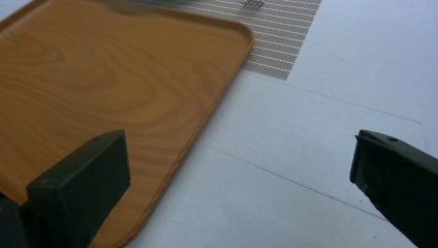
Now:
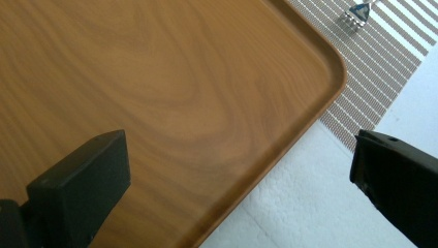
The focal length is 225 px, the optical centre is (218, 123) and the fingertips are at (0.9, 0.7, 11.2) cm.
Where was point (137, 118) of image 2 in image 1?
[119, 121]
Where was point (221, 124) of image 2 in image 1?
[175, 102]
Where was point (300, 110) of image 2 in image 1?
[229, 70]
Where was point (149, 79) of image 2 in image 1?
[121, 98]
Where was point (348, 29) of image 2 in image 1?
[254, 8]
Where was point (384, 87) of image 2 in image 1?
[295, 28]
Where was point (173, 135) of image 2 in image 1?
[144, 122]
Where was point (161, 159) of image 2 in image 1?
[141, 138]
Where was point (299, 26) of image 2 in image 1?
[211, 23]
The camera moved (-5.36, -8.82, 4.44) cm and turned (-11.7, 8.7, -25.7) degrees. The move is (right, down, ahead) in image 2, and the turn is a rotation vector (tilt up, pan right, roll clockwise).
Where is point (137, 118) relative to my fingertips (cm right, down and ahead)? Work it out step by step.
Match in image 1: (119, 121)
Lens distortion: small
With the camera's turn undone = (119, 121) rotated by (11.7, -8.7, 25.7) degrees = (94, 16)
Disparity in y = 16 - 118 = -102 px
Pixels from centre = 16 - 123 = -107 px
Depth = (focal length · move down - pixels from centre · move ahead) / disparity = (225 · (-8.82) - (-107) · 4.44) / (-102) = (-1984.5 - (-475.08)) / (-102) = -1509.42 / (-102) = 14.8 cm
Right of the camera = (x - centre x) · depth / focal length = (137 - 218) · 14.8 / 225 = -5.3 cm
Down from the camera = (y - centre y) · depth / focal length = (118 - 123) · 14.8 / 225 = -0.3 cm
From the fingertips = (right, down, depth) - fingertips = (-5.3, -0.3, 14.8) - (0.9, 0.7, 11.2) = (-6.2, -1.0, 3.6) cm
If I closed now, would that point be between the fingertips? no
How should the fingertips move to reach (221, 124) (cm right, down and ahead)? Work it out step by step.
Match in image 1: (175, 102)
Lens distortion: small
With the camera's turn undone = (175, 102) rotated by (11.7, -8.7, 25.7) degrees = (162, 27)
Disparity in y = 27 - 124 = -97 px
Pixels from centre = 27 - 123 = -96 px
Depth = (focal length · move down - pixels from centre · move ahead) / disparity = (225 · (-8.82) - (-96) · 4.44) / (-97) = (-1984.5 - (-426.24)) / (-97) = -1558.26 / (-97) = 16.1 cm
Right of the camera = (x - centre x) · depth / focal length = (221 - 218) · 16.1 / 225 = 0.2 cm
Down from the camera = (y - centre y) · depth / focal length = (124 - 123) · 16.1 / 225 = 0.1 cm
From the fingertips = (right, down, depth) - fingertips = (0.2, 0.1, 16.1) - (0.9, 0.7, 11.2) = (-0.7, -0.6, 4.9) cm
If I closed now, would that point be between the fingertips? no
